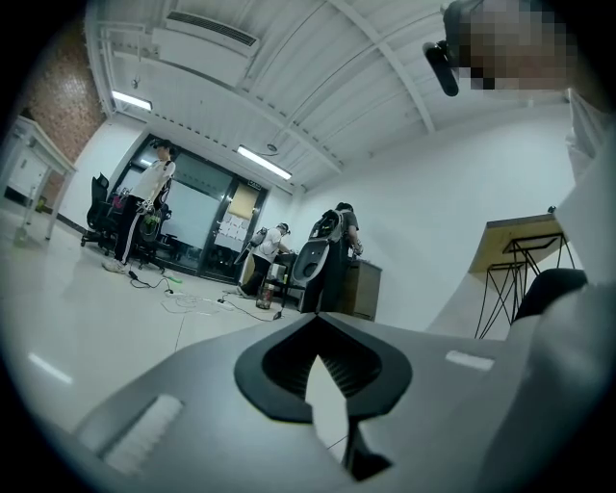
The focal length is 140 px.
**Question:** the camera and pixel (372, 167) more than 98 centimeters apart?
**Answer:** yep

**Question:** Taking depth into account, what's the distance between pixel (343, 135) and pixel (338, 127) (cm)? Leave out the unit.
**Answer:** 17

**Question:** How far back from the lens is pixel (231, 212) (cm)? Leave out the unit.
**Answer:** 311

